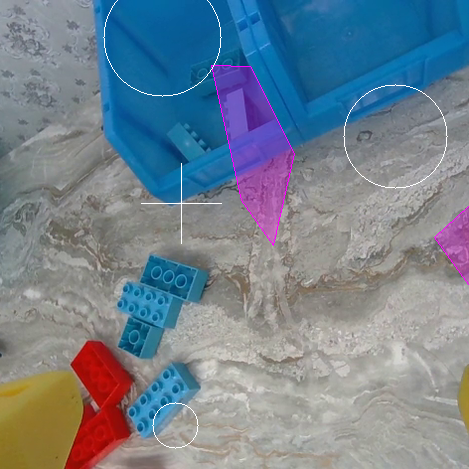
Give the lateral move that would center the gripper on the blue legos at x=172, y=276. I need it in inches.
left: 3.6 inches
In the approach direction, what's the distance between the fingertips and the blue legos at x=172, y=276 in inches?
10.4 inches
